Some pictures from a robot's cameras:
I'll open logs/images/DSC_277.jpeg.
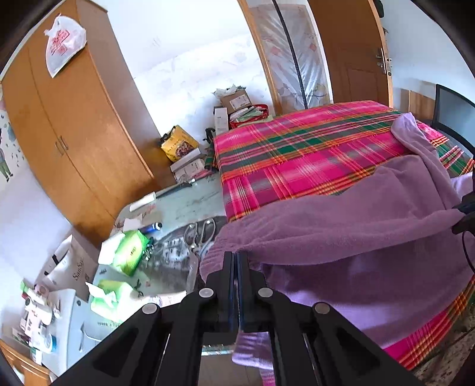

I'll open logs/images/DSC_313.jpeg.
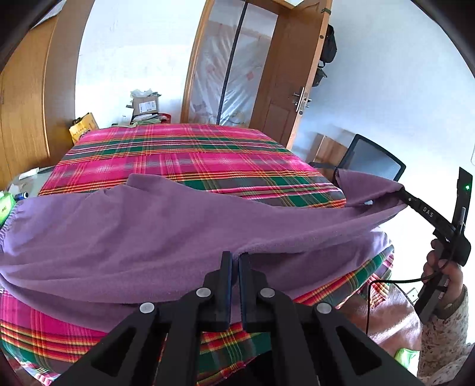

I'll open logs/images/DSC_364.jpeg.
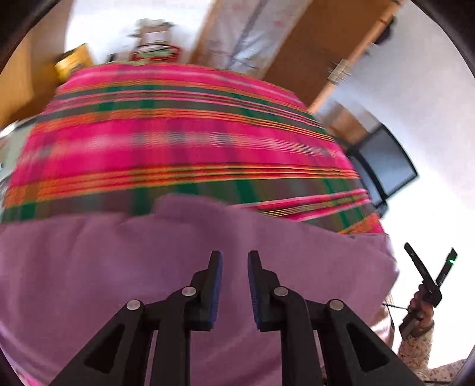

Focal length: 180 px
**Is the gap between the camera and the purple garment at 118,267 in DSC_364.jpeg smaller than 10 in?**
Yes.

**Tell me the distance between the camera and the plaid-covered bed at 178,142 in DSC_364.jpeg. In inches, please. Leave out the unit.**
9.5

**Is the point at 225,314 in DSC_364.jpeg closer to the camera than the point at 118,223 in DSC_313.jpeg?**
Yes.

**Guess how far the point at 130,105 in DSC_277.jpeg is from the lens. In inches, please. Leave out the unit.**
33.1

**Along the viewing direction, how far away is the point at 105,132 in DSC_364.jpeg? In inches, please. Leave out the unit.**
7.9

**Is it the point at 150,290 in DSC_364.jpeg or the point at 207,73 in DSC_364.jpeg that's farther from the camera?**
point at 207,73 in DSC_364.jpeg

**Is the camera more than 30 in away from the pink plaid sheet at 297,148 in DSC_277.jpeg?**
No.

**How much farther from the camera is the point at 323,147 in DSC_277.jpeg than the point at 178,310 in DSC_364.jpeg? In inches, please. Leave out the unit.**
11.9

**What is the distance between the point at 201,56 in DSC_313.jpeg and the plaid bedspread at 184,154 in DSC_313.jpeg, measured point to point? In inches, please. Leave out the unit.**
61.2

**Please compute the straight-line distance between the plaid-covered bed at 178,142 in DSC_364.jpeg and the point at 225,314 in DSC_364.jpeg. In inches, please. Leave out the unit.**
8.9

